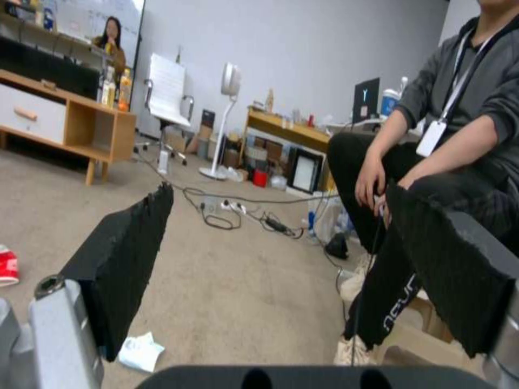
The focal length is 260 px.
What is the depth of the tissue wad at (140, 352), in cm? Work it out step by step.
True size ≈ 10.4 cm
Edge pixels: (133, 368), (151, 332)
Apparent size = √((151 - 133)² + (368 - 332)²) = 40 px
Depth = focal length · true size / apparent size = 260 · 10.4 / 40 = 67.6 cm
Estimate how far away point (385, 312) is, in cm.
72.4
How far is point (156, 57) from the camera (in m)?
3.27
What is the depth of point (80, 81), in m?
1.82
